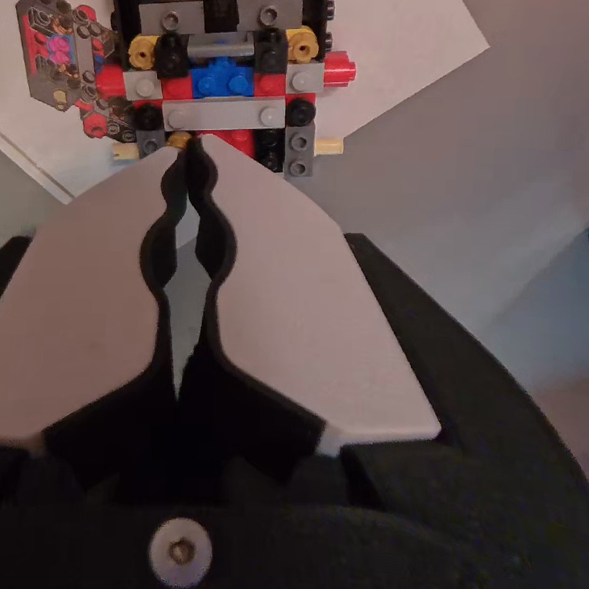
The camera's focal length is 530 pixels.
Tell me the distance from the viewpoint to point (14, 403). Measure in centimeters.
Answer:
about 6.6 cm
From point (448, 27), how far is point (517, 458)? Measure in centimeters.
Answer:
about 11.2 cm
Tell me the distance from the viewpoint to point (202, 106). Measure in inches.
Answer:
about 5.1 in
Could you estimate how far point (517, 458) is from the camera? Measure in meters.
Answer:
about 0.072 m
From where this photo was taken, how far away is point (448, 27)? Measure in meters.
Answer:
about 0.138 m
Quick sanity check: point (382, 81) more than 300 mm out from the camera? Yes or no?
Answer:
no
